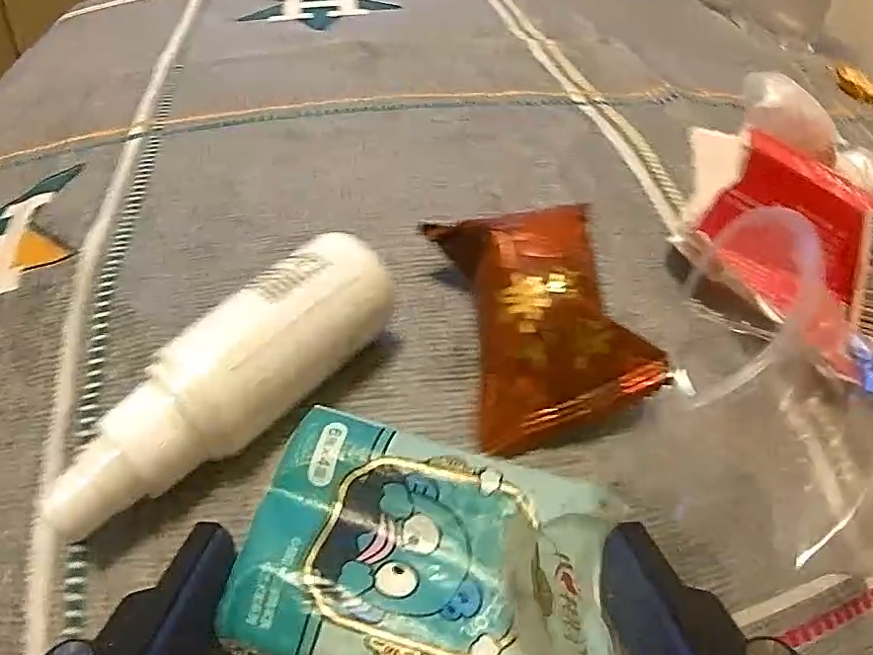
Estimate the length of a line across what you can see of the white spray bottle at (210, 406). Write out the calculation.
Physical span ≈ 3.0 cm
Opposite edges: (162, 346), (244, 449)
Span in the image = √((244 − 162)² + (449 − 346)²) = 132 px
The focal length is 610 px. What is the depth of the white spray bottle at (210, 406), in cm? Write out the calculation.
Depth = focal length × physical span / span in the image = 610 × 3.0 / 132 = 13.9 cm
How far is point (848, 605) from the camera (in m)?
0.117
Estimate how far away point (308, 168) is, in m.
0.217
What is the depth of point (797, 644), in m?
0.112
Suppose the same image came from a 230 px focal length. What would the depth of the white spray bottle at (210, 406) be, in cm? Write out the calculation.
Depth = focal length × physical span / span in the image = 230 × 3.0 / 132 = 5.2 cm
